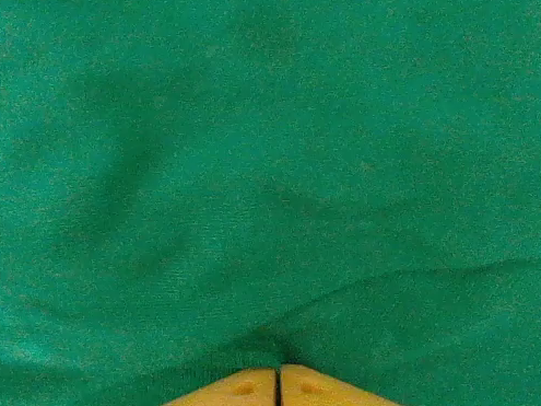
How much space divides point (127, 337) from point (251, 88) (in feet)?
0.189

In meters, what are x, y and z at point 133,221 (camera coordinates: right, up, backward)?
(-0.027, -0.004, -0.085)

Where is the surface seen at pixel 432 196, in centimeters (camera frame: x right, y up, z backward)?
(3.2, 0.1, -8.6)

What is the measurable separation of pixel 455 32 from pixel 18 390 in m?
0.118

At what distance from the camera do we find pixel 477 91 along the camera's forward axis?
0.272 feet

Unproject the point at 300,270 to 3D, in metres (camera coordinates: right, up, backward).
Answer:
(0.006, -0.014, -0.089)

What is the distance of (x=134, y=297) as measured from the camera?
88 mm

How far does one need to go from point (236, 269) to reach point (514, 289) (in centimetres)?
6.0

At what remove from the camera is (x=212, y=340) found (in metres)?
0.091

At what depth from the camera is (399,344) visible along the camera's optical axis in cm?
9.2

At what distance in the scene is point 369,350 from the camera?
92 mm

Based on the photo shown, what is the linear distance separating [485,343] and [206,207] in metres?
0.070

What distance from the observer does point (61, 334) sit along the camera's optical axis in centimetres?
9.0

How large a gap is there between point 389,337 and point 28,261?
0.076 metres

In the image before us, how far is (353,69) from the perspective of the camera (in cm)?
8.2

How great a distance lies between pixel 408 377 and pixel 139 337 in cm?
6.1

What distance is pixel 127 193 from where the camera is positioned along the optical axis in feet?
0.275

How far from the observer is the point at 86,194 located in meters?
0.082
